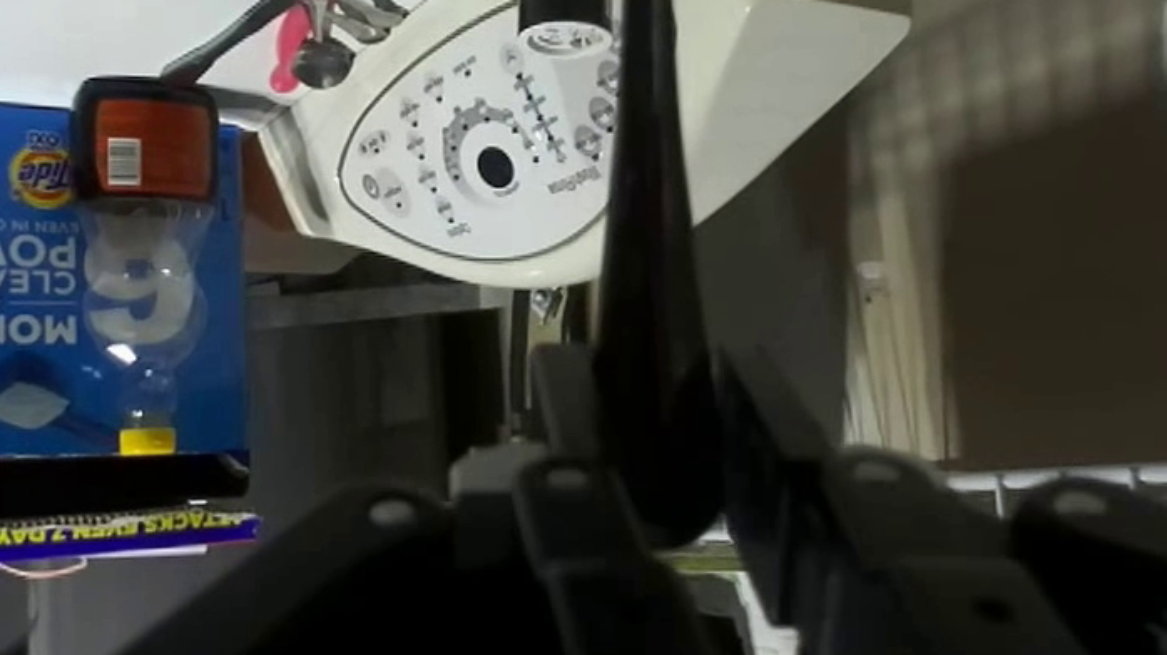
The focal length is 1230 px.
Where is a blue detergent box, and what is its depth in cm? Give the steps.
Position in the image: (19, 346)
Edge pixels: (7, 106), (27, 558)
Span in pixels = sqrt((27 - 7)^2 + (558 - 106)^2) = 452 px
True span ≈ 31.5 cm
Distance from the camera = focal length * true span / span in pixels = 1230 * 31.5 / 452 = 85.7 cm
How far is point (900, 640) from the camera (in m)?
0.101
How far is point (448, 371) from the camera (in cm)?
149.4
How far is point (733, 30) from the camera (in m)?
0.537
